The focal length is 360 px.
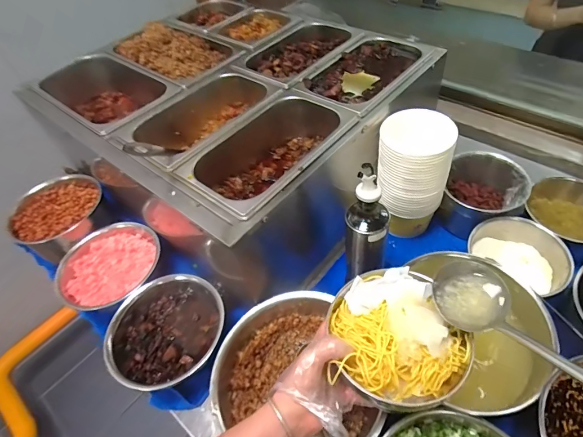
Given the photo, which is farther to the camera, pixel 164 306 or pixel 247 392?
pixel 164 306

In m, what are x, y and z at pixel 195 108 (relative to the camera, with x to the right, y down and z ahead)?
(-0.175, -0.204, 0.676)

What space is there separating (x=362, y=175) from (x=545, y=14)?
1.241m

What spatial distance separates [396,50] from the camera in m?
0.696

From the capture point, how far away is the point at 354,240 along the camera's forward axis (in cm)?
52.9

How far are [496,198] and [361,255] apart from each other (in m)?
0.338

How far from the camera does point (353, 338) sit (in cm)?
38.7

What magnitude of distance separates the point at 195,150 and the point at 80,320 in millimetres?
1138

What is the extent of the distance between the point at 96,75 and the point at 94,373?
1025 millimetres

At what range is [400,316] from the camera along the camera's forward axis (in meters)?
0.386

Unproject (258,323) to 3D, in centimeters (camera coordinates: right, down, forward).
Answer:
(-5.1, 16.7, 57.2)

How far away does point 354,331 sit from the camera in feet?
1.284

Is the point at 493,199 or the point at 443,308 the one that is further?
the point at 493,199

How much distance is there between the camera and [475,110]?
91.8 centimetres

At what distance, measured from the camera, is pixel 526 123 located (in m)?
0.847

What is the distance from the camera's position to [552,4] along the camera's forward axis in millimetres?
1143

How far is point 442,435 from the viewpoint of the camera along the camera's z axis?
0.427 meters

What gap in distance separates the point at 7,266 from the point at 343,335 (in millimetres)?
1164

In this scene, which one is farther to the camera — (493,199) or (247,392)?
(493,199)

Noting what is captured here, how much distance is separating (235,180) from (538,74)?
94.3 centimetres

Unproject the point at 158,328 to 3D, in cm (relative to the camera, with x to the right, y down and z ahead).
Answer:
(-21.5, 17.9, 59.8)

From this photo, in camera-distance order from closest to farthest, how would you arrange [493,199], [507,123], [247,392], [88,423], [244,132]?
[247,392] < [244,132] < [493,199] < [507,123] < [88,423]

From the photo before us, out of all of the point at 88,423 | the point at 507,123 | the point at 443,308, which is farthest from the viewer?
the point at 88,423
